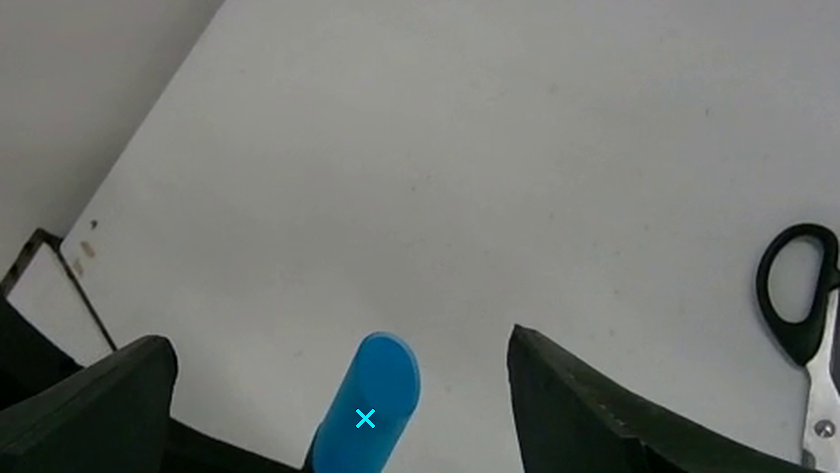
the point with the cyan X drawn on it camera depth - 15 centimeters
